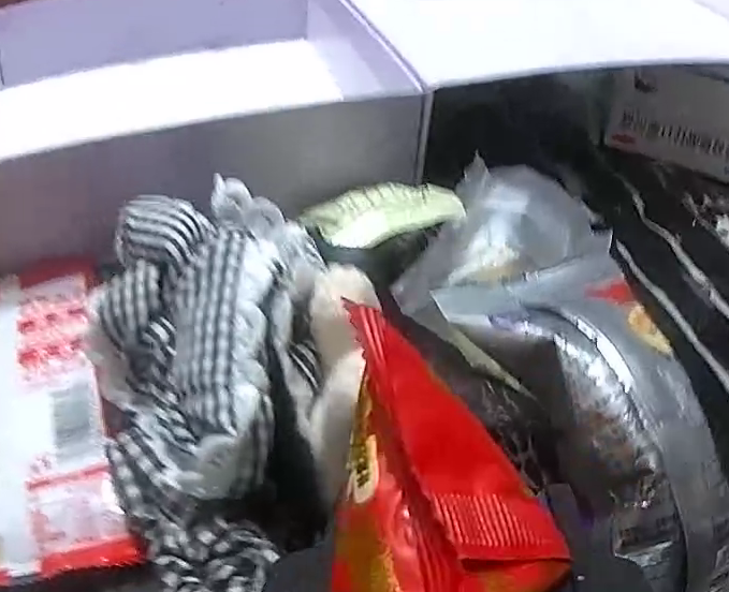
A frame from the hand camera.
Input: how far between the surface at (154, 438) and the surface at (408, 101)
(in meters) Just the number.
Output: 0.163
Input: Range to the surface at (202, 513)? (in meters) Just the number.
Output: 0.152
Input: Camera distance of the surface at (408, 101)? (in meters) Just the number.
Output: 0.256
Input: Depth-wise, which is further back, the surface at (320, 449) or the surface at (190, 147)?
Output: surface at (190, 147)
